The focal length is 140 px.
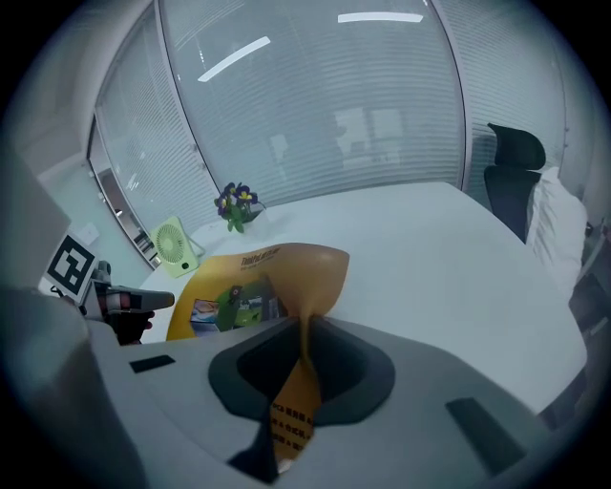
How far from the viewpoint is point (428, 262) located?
174 millimetres

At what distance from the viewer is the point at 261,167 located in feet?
1.645

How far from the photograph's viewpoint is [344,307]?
170mm

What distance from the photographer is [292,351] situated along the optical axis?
0.090m

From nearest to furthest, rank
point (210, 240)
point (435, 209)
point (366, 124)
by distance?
point (435, 209), point (366, 124), point (210, 240)

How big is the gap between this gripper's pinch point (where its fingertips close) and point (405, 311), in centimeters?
12.7

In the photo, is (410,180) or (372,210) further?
(410,180)

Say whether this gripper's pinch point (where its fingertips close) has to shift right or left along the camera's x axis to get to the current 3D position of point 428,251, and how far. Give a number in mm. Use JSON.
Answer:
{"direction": "right", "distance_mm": 198}

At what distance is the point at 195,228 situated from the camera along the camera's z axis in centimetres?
74.9

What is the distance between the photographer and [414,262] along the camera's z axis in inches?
7.20

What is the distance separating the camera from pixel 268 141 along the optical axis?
1.446 feet

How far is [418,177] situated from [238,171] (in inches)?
27.47

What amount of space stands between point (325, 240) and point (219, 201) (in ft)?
0.802

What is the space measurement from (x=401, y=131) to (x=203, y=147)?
75.6 cm

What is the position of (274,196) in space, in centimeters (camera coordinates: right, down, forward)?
(-13.0, -20.2, 56.6)

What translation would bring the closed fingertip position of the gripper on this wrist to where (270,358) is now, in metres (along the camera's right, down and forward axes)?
(-0.013, 0.011, -0.038)

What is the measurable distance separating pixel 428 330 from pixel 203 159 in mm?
840

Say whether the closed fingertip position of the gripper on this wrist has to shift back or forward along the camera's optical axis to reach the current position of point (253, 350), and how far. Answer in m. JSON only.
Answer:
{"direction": "back", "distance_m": 0.048}

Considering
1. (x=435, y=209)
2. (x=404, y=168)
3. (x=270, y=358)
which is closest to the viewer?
(x=270, y=358)

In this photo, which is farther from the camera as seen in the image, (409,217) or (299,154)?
(299,154)

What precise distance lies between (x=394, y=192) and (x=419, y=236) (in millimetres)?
207

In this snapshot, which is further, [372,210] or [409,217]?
[372,210]

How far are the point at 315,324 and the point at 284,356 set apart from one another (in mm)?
30

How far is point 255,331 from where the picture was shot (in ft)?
0.250

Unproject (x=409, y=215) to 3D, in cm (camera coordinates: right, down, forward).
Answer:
(21.9, -6.4, 26.7)

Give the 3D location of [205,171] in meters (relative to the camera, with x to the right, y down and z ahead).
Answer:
(-0.451, -0.333, 0.530)

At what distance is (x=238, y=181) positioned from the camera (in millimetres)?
550
